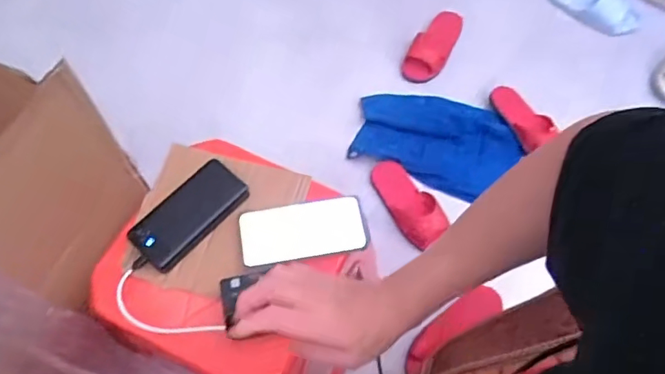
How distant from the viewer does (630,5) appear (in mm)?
1469

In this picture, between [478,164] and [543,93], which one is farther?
[543,93]

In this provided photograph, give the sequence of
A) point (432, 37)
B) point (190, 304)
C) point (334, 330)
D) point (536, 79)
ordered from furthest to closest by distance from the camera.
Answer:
1. point (536, 79)
2. point (432, 37)
3. point (190, 304)
4. point (334, 330)

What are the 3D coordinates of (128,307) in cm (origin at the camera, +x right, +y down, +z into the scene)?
(-25.7, 15.2, 65.0)

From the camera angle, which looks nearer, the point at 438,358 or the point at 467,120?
the point at 438,358

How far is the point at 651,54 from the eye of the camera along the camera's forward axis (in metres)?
1.51

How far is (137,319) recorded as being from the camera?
0.65 metres

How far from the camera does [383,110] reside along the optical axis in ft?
4.38

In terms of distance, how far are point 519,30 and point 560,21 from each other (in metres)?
0.12

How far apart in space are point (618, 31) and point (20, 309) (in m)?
1.58

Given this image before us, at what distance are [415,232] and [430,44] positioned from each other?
55.1 centimetres

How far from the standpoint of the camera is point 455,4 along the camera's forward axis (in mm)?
2693

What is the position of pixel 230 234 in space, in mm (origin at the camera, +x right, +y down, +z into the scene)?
(-135, 63, 683)

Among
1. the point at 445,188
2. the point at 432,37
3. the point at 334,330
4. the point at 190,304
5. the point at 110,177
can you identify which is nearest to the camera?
the point at 334,330

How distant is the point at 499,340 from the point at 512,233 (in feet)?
0.96

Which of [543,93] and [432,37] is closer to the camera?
[432,37]

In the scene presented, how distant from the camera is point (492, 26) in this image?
5.408 ft

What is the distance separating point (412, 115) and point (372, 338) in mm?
957

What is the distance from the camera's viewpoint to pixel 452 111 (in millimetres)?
1336

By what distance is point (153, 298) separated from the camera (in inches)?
25.67

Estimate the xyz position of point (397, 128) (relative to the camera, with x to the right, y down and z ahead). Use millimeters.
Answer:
(164, -148, 1309)

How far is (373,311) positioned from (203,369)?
0.28 meters

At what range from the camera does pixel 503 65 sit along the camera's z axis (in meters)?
1.70
